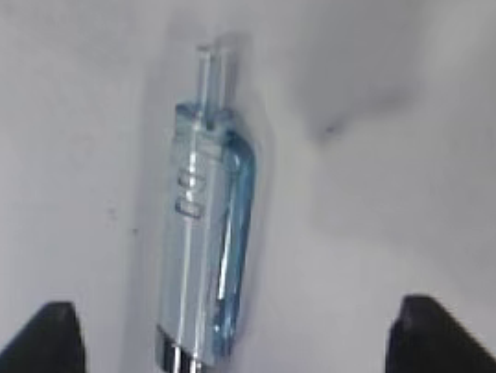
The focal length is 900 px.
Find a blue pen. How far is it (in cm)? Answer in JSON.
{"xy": [212, 161], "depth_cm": 16.1}
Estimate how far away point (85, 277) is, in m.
0.173
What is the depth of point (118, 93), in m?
0.166
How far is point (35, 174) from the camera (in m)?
0.168
